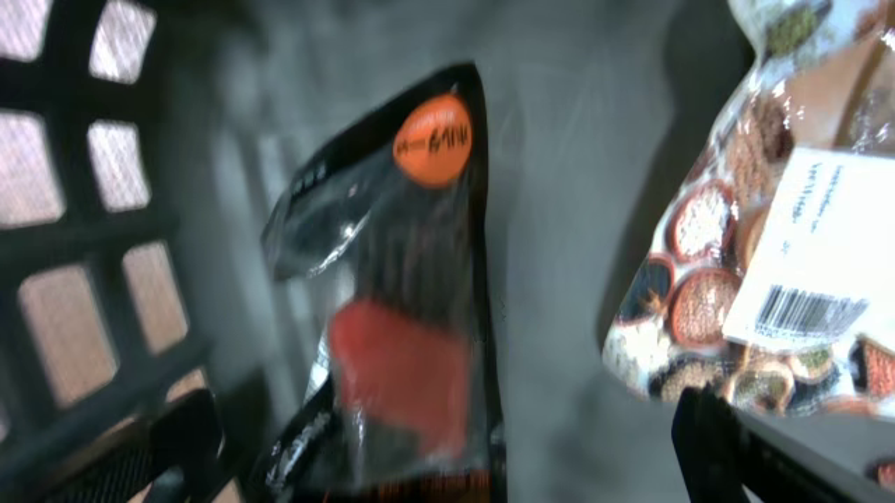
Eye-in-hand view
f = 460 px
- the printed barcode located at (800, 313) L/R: Right
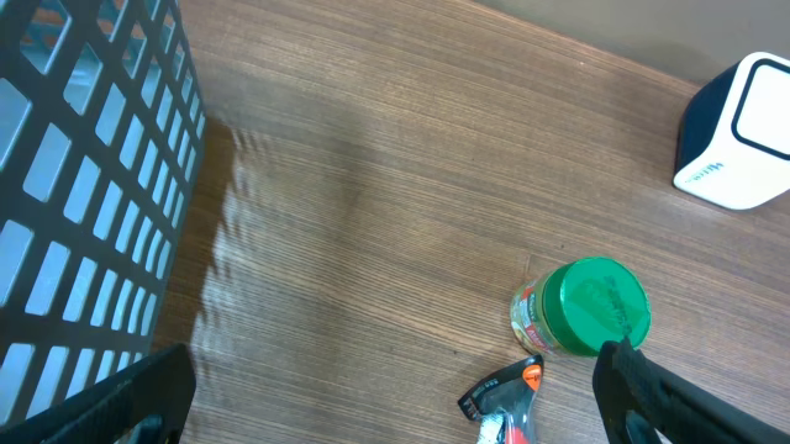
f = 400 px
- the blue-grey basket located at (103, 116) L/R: Left
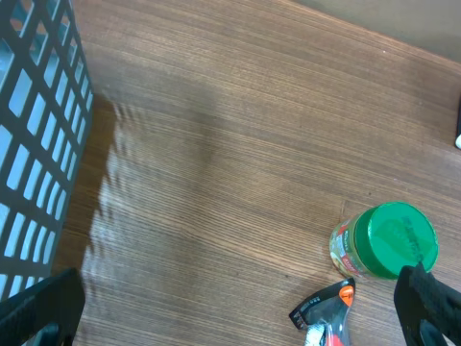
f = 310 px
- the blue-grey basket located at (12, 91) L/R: Left
